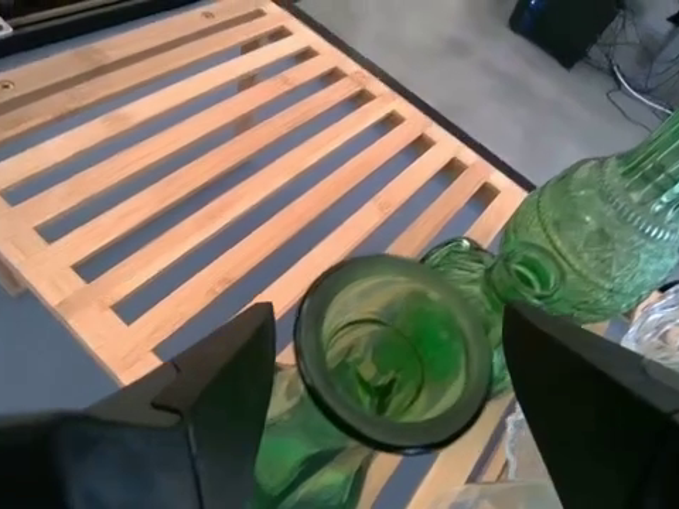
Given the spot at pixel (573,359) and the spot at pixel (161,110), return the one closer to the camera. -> the spot at pixel (573,359)
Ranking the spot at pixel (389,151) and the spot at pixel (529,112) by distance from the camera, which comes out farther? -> the spot at pixel (529,112)
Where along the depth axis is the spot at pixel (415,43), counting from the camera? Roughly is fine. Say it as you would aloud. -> two hundred fifteen centimetres
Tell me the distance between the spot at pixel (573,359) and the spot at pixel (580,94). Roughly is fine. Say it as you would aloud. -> two hundred sixty-one centimetres
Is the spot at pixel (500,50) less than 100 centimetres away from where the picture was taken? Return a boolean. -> false
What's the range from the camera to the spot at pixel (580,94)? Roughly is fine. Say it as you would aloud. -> two hundred twenty-seven centimetres
